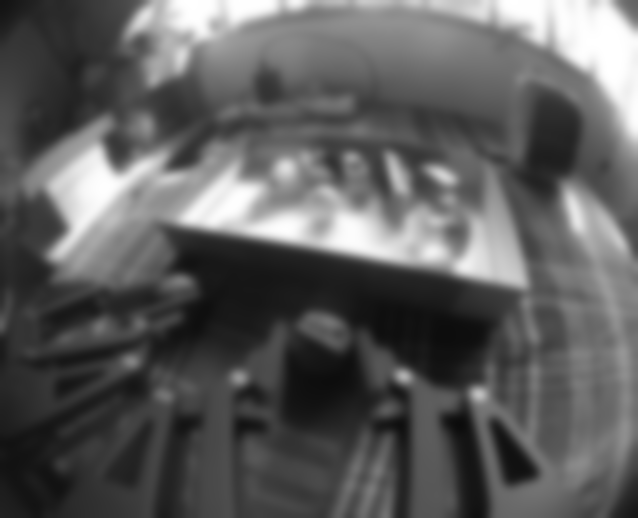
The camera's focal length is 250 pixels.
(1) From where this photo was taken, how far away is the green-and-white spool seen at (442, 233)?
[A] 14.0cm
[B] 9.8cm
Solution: A
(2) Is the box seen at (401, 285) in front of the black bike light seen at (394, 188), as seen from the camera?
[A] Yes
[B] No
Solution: A
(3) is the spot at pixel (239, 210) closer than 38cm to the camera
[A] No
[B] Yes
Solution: B
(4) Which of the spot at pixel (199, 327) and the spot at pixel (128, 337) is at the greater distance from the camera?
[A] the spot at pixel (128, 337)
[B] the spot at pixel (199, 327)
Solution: B
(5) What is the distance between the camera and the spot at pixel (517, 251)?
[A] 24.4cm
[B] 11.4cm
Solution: B
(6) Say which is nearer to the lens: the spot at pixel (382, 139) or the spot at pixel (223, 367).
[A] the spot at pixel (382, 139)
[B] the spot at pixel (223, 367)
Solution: B
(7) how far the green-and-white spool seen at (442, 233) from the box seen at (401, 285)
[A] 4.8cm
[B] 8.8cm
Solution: A
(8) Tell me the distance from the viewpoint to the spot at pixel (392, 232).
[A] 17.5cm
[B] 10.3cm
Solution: A
